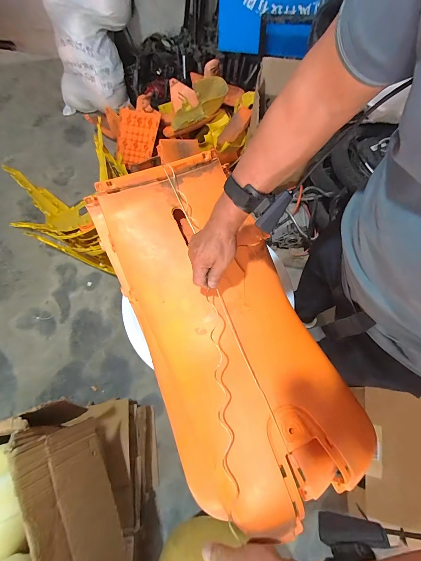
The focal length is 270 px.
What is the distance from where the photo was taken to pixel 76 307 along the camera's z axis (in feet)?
4.203

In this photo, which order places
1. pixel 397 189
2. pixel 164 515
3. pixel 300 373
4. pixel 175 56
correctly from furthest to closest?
pixel 175 56, pixel 164 515, pixel 300 373, pixel 397 189

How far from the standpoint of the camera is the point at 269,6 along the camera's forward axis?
4.000 ft

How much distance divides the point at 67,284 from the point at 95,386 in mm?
514

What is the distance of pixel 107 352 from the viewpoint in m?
1.225

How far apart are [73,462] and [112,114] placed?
163.5 cm

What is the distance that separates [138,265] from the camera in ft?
1.815

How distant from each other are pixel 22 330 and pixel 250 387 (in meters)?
1.212

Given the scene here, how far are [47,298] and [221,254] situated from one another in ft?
4.129

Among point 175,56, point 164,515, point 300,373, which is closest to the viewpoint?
point 300,373

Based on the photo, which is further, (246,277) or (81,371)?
(81,371)

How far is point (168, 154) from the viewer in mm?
1303

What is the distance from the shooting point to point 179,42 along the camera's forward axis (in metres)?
1.518

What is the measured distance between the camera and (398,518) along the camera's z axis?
72.7 cm

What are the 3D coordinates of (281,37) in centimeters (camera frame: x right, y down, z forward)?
(33.9, -115.9, 128.7)

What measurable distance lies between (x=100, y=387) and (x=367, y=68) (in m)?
1.276

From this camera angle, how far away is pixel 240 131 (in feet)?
4.528

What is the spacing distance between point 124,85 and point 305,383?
5.997ft

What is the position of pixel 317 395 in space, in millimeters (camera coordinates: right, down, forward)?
(182, 196, 458)

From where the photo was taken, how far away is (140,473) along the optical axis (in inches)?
37.22

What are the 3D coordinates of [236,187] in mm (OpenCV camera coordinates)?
(37, -135, 392)

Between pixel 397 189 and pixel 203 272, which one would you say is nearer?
pixel 397 189
